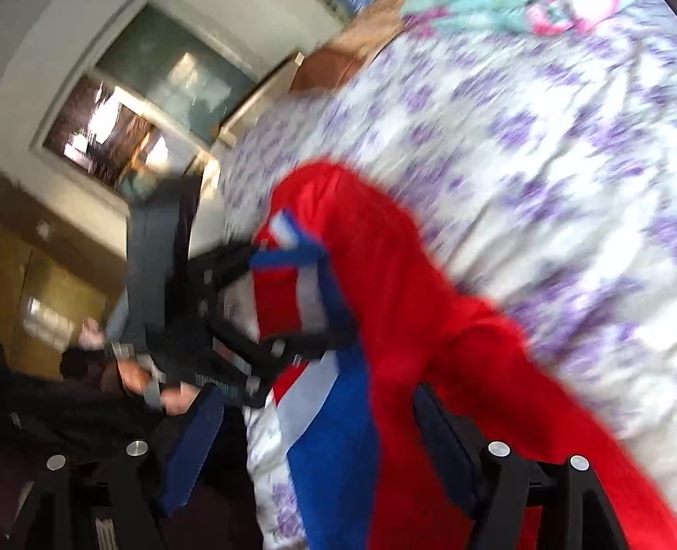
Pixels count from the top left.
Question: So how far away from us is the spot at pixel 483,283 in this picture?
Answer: Approx. 17.2 cm

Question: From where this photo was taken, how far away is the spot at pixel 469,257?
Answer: Approx. 18.8 cm

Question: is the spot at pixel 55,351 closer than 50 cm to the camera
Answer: No

